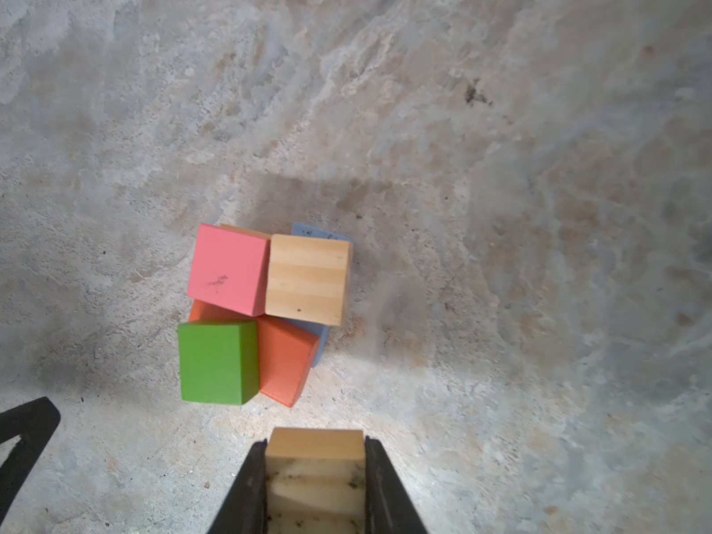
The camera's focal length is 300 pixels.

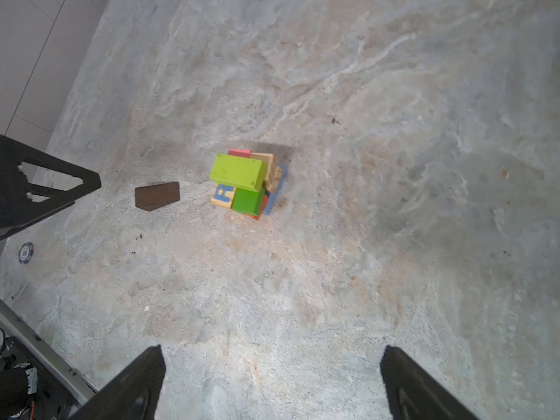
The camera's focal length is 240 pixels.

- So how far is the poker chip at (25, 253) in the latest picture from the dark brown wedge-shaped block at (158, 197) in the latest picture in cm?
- ~33.5 centimetres
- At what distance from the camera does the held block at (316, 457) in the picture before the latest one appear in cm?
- ~7.9 centimetres
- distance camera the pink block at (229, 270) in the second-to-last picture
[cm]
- ~11.3 centimetres
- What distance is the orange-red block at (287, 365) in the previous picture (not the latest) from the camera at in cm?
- ~12.4 centimetres
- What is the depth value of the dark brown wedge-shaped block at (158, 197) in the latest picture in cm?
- ~36.5 centimetres
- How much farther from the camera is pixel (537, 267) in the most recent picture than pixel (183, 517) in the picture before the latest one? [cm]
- 5.0 centimetres
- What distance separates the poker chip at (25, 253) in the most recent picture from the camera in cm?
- ~44.0 centimetres
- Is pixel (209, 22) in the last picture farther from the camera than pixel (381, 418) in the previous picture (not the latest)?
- Yep
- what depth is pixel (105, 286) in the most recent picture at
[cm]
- ~35.7 centimetres
